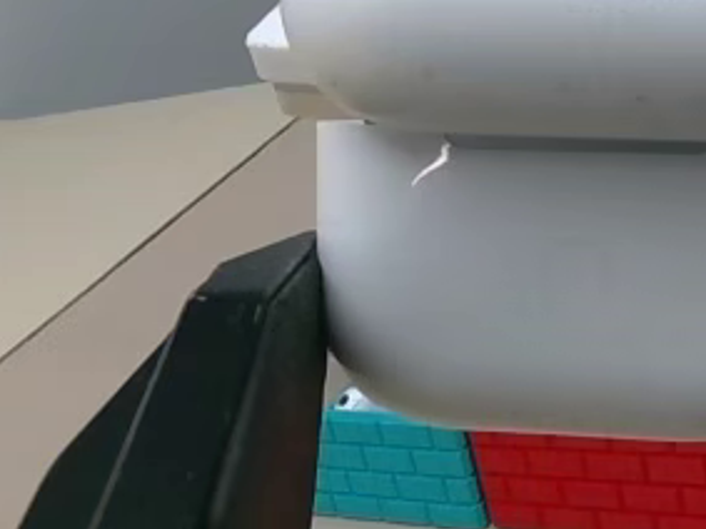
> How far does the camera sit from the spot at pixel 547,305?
8.7 centimeters.
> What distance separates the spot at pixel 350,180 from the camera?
9.0 centimeters.
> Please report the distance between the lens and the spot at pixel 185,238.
51.0 centimeters.
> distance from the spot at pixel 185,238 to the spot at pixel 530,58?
44.6 centimeters.
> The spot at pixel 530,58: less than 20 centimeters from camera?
Yes.
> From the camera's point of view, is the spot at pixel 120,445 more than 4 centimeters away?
Yes.
